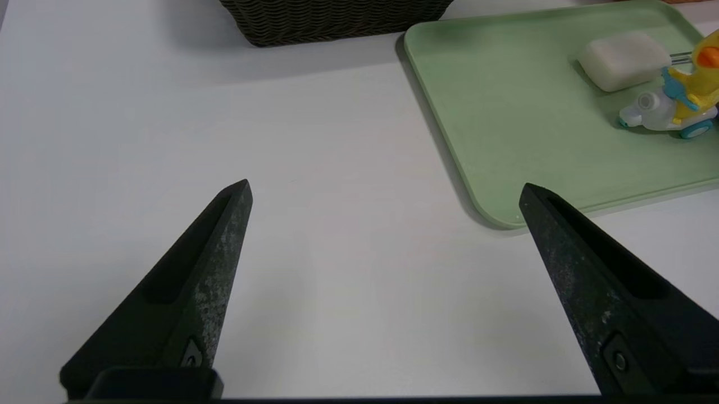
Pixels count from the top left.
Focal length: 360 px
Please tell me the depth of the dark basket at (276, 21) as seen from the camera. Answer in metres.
0.370
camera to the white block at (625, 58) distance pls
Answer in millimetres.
393
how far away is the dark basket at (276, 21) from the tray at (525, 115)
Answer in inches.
10.9
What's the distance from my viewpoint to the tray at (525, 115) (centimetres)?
38.0
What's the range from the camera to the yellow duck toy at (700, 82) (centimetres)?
32.5
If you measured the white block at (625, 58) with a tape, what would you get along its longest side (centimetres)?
9.2
